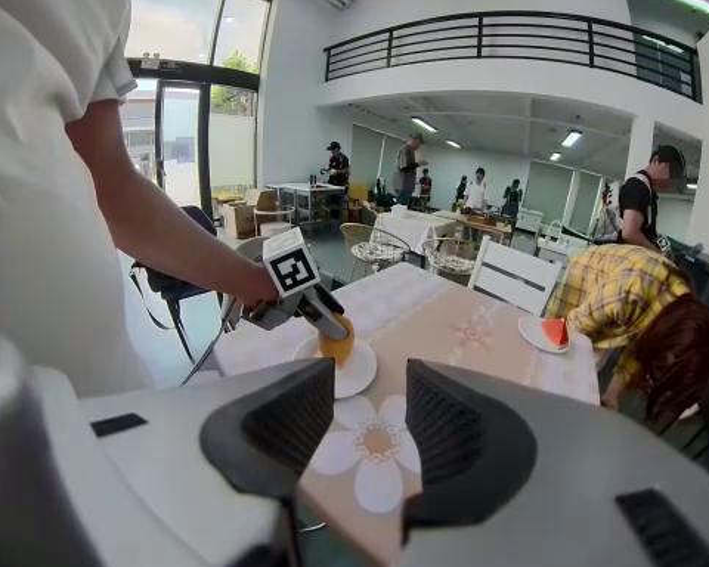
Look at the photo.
What's nearer the camera in this picture, the spot at pixel (353, 238) or the small white plate at pixel (352, 375)?
A) the spot at pixel (353, 238) B) the small white plate at pixel (352, 375)
B

How far off is the red watermelon slice at pixel (554, 330) from whoever took this picture?
A) 0.45 meters B) 0.26 meters
A

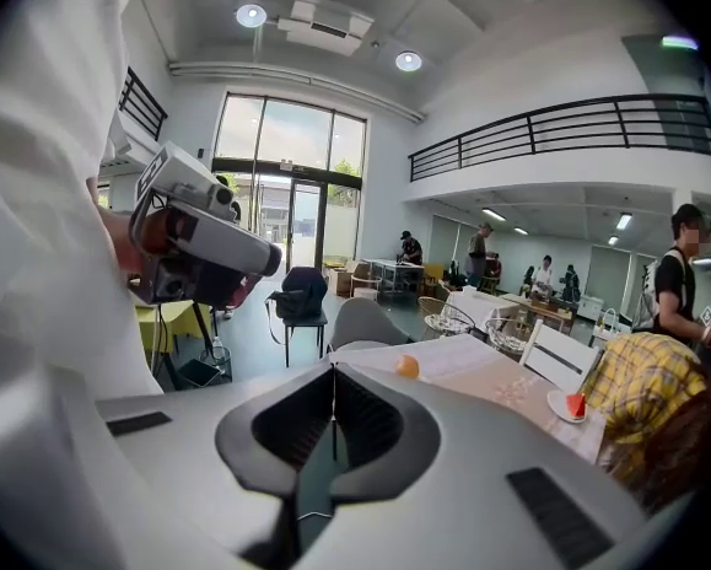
What's nearer the camera in this picture, the spot at pixel (242, 331) or the orange food at pixel (407, 365)?
A) the orange food at pixel (407, 365) B) the spot at pixel (242, 331)
A

How far off is the spot at pixel (302, 141) from whoever took this picture?
A) 3.62 meters B) 14.59 meters C) 7.26 meters D) 29.30 meters
A

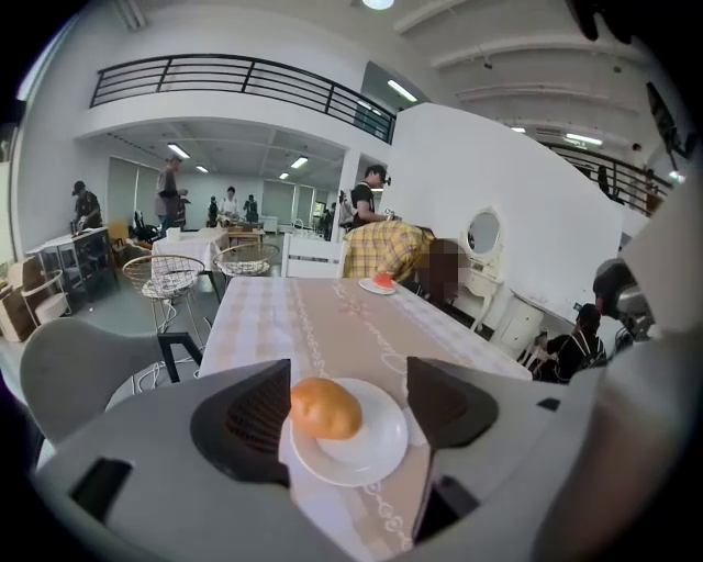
What's nearer the camera in this picture, the food at pixel (324, 408) or the spot at pixel (412, 179)?
A) the food at pixel (324, 408) B) the spot at pixel (412, 179)
A

How far off is the spot at pixel (257, 360) from whoever took this picture?
A) 0.06 meters B) 0.12 meters C) 0.25 meters
C

